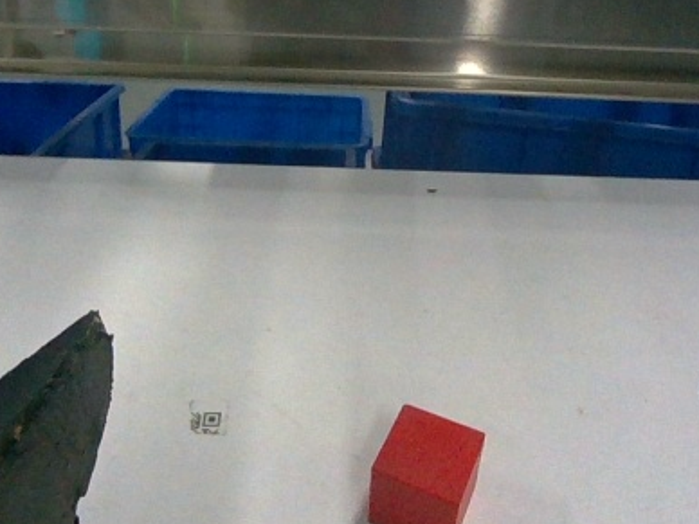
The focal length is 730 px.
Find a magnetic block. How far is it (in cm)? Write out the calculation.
Location: (427, 476)
Edge pixels: (375, 461), (470, 496)
Apparent size = sqrt((470 - 375)**2 + (496 - 461)**2) = 101 px
True size ~ 3.7 cm
Distance from the camera = focal length * true size / apparent size = 730 * 3.7 / 101 = 26.7 cm
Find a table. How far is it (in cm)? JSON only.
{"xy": [514, 276], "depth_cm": 44.0}
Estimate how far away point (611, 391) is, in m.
0.362
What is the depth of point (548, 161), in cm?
81.2
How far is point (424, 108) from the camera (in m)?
0.770
